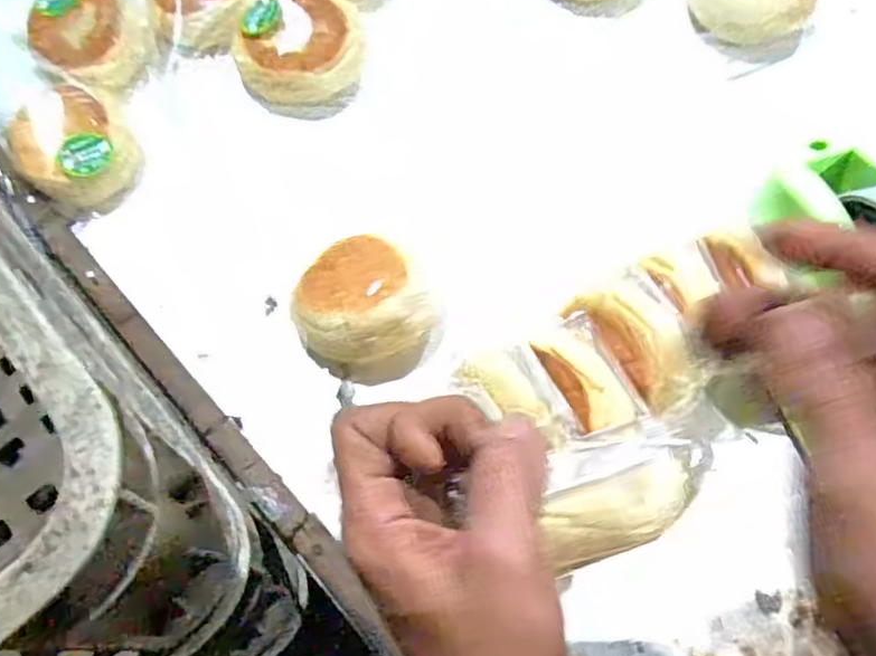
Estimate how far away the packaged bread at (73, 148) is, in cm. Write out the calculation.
Edges: (35, 98), (114, 208)
Actual span ≈ 10.1 cm
Span in pixels = sqrt((114 - 35)^2 + (208 - 98)^2) = 135 px
Focal length ≈ 710 px
Depth = focal length * actual span / span in pixels = 710 * 10.1 / 135 = 53.1 cm
